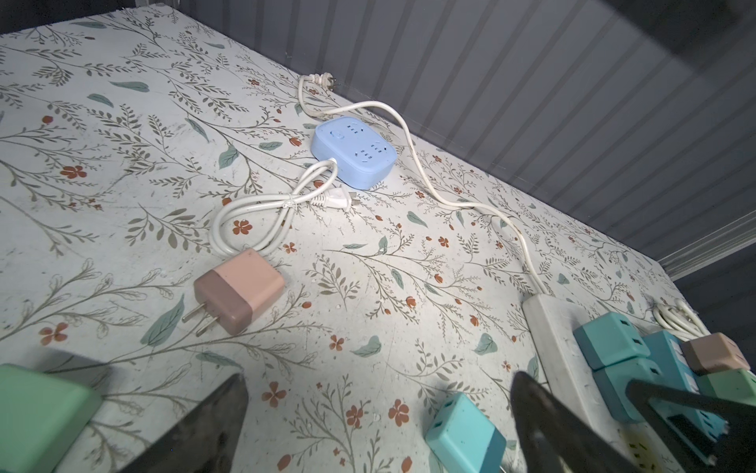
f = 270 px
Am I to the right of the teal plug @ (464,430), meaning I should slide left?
nope
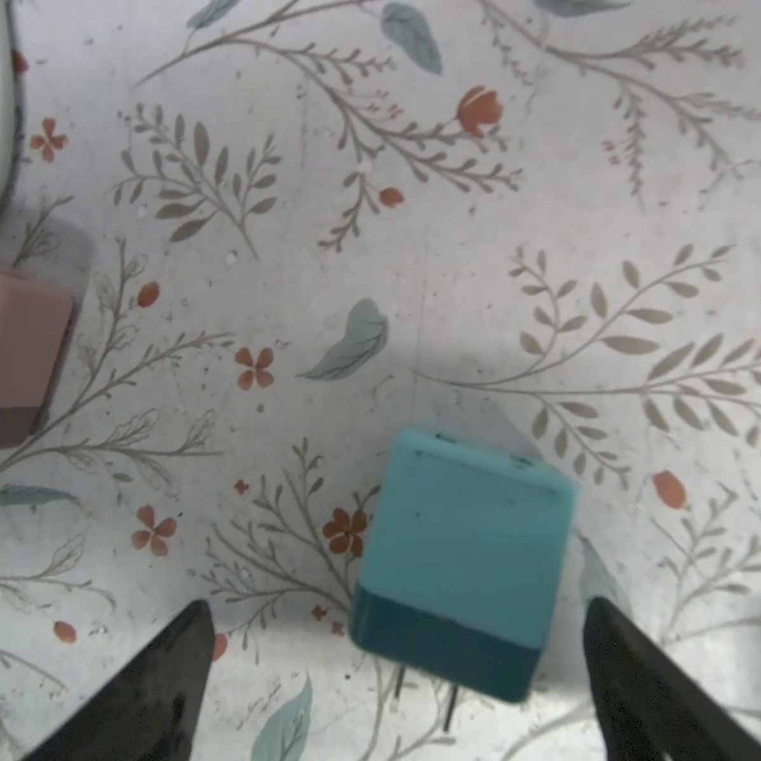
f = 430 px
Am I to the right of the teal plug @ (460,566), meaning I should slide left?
nope
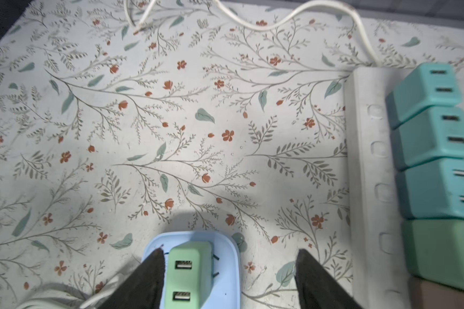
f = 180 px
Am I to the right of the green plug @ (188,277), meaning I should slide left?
yep
